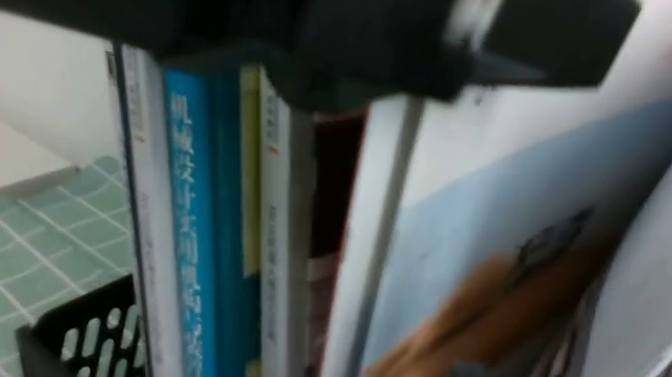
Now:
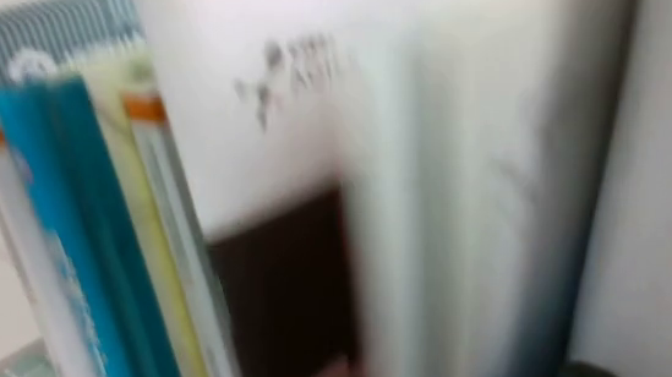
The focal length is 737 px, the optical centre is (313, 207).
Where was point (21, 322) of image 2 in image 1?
[2, 164]
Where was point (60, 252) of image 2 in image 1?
[181, 108]
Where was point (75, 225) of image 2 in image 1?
[200, 90]
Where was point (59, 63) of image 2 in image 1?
out of view
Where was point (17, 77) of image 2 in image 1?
out of view
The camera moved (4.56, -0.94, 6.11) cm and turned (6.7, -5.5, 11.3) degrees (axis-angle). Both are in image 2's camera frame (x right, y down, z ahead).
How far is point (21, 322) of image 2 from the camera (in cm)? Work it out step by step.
Same point in image 1: (2, 164)
Lens distortion: small
Corrected for the turn = (2, 164) rotated by (-6.7, 5.5, -11.3) degrees = (87, 303)
Disparity in x = 87 - 21 = 66 px
Pixels from centre = 87 - 313 = -226 px
Depth = (focal length · move right - pixels from centre · move ahead) / disparity = (737 · 4.56 - (-226) · 6.11) / 66 = (3360.72 - (-1380.86)) / 66 = 4741.58 / 66 = 71.8 cm
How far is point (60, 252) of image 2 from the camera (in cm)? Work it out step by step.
Same point in image 1: (181, 108)
Lens distortion: small
Corrected for the turn = (181, 108) rotated by (-6.7, 5.5, -11.3) degrees = (245, 215)
Disparity in x = 245 - 60 = 185 px
Pixels from centre = 245 - 313 = -68 px
Depth = (focal length · move right - pixels from centre · move ahead) / disparity = (737 · 4.56 - (-68) · 6.11) / 185 = (3360.72 - (-415.48)) / 185 = 3776.2 / 185 = 20.4 cm
